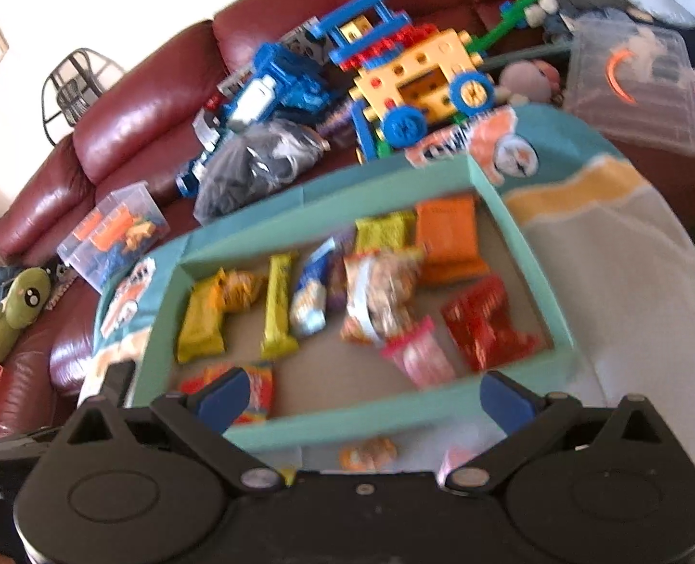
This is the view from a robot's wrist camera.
(1) Is pixel (495, 387) nearer than 18 centimetres to the camera or not?
Solution: Yes.
(2) Is pixel (241, 275) nearer than 80 centimetres to the camera or not?
Solution: Yes.
(3) Is pixel (363, 387) nearer than 20 centimetres to the camera or not?
Solution: No.
(4) Is pixel (475, 112) nearer than 20 centimetres to the camera or not?
Solution: No.
(5) Is pixel (542, 180) nearer than 78 centimetres to the camera or not?
Solution: Yes.
(6) Is pixel (297, 462) nearer than 10 centimetres to the camera or not?
Solution: No.
